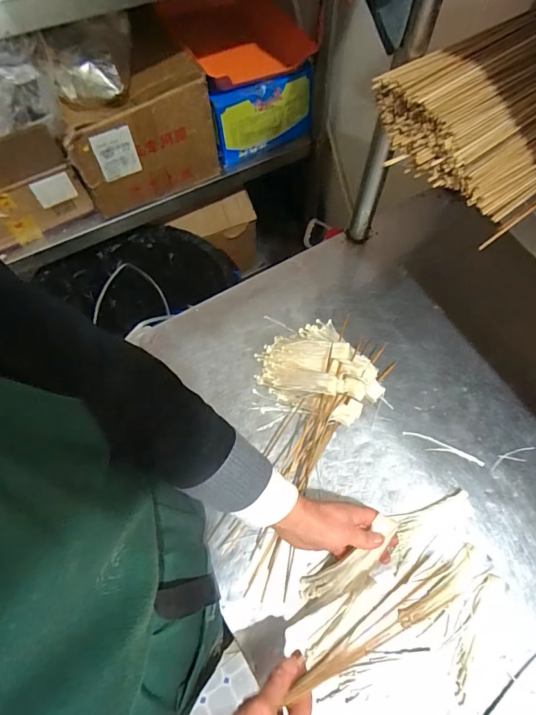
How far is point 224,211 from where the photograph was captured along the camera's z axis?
121.1 centimetres

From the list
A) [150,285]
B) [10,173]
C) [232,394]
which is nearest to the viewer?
[232,394]

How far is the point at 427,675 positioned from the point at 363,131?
3.696 feet

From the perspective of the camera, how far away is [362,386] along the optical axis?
1.923 feet

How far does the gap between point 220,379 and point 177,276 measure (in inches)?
26.32

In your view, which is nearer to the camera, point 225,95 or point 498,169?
point 498,169

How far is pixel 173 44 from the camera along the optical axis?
2.935ft

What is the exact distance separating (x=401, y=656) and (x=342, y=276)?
0.575 m

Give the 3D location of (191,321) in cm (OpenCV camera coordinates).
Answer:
(-12.0, -6.1, 69.5)

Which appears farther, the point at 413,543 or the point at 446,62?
the point at 413,543

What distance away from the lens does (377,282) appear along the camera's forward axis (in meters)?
0.723

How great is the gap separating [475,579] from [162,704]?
1.317 ft

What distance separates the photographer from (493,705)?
1.539ft

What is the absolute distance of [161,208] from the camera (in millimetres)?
1062

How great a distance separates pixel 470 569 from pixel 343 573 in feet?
0.608

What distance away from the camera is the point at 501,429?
1.960 feet

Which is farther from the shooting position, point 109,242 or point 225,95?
point 109,242

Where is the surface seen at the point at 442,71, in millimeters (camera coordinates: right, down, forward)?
(193, -313, 419)

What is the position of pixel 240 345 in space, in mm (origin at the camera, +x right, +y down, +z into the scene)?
(-38, -21, 670)

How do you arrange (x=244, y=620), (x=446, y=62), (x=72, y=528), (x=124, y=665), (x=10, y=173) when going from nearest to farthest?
(x=72, y=528), (x=124, y=665), (x=446, y=62), (x=244, y=620), (x=10, y=173)

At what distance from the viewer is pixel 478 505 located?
55.8 centimetres

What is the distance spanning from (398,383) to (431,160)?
342 millimetres

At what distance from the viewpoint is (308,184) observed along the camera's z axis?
1301 mm
